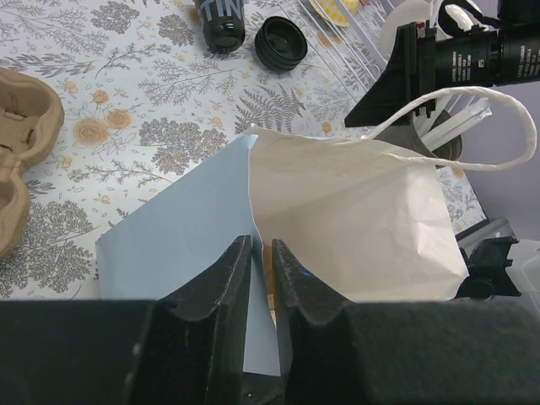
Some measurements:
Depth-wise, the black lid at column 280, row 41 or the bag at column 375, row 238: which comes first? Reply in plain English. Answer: The bag is nearer the lens.
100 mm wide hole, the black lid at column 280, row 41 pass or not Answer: yep
